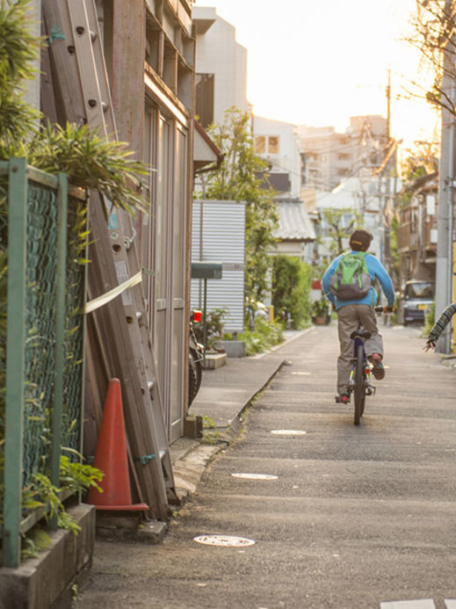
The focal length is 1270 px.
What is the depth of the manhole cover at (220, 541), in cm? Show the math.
Endpoints: (193, 539), (255, 542)
Actual size ≈ 36.8 cm
Apparent size = √((255 - 193)² + (542 - 539)²) = 62 px
Distance = focal length · actual size / apparent size = 1270 · 36.8 / 62 = 753.8 cm
